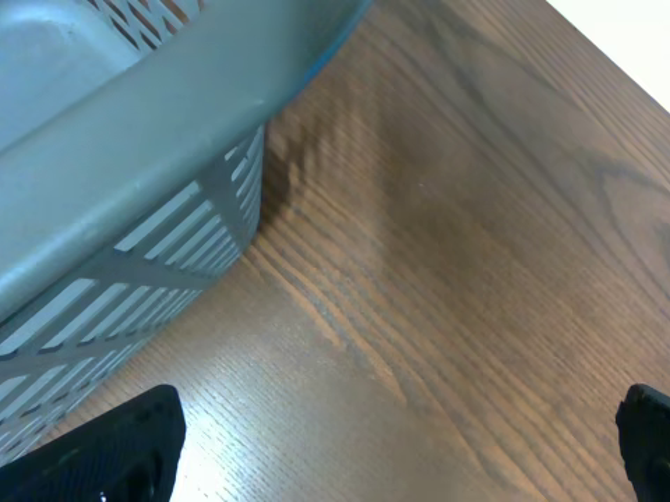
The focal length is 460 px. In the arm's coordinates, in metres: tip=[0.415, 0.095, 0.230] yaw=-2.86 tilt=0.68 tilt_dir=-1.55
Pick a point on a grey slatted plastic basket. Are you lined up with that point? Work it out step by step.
Grey slatted plastic basket: pixel (106, 131)
Going straight down, the gripper lands at: (325, 361)
Offset right in the picture ≈ -0.056 m
Offset up in the picture ≈ 0.052 m
Picture right, in the arm's axes = (cos(yaw), sin(yaw)) = (cos(-2.86), sin(-2.86)) = (-0.961, -0.278)
Picture up, in the arm's axes = (-sin(yaw), cos(yaw)) = (0.278, -0.961)
Move = offset right · picture right + offset up · picture up = -0.056 · (-0.961, -0.278) + 0.052 · (0.278, -0.961) = (0.068, -0.034) m
Target = tip + move = (0.415, 0.095) + (0.068, -0.034) = (0.483, 0.061) m
Distance to move = √(0.068² + (-0.034)²) = 0.076 m
Lined up (within 0.02 m)? 0.076 ≥ 0.02, so no
